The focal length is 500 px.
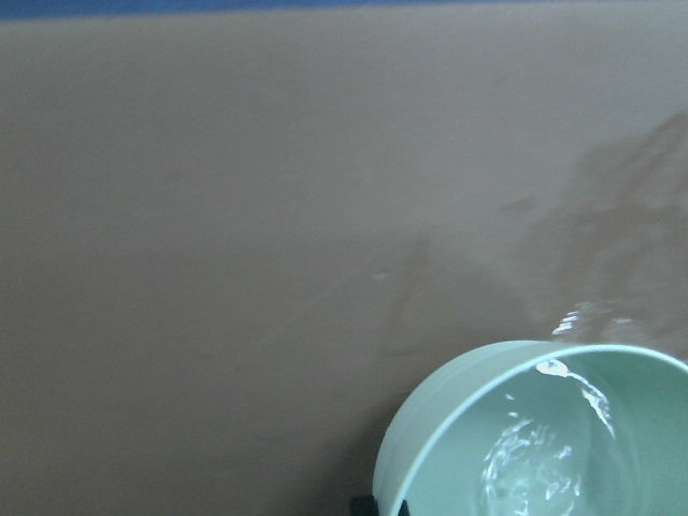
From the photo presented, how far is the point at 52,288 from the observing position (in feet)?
0.538

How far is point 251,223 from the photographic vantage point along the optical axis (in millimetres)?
169

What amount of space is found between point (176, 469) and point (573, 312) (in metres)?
0.154

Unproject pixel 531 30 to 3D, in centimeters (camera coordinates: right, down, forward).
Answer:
(6.5, -8.0, 17.2)

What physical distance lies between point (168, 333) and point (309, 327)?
0.156ft

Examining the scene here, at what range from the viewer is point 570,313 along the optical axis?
0.185 metres

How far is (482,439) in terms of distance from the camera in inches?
7.06

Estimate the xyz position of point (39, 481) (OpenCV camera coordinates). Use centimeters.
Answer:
(-10.4, 7.5, 17.0)

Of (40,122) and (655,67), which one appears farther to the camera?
(655,67)

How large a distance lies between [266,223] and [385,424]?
3.30 inches

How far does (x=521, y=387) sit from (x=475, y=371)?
2.6 cm

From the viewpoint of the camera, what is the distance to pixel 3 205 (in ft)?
0.524

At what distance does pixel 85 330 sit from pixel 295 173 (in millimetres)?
87

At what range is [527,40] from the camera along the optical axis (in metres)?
0.173

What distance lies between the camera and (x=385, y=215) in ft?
0.571

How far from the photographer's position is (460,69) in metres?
0.171

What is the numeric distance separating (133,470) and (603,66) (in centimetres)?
21.7

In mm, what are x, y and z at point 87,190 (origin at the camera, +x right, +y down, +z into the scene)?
(-83, -23, 162)

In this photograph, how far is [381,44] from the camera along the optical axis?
0.549 feet

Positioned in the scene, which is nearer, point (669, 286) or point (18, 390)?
point (18, 390)

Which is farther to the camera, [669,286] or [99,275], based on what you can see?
[669,286]
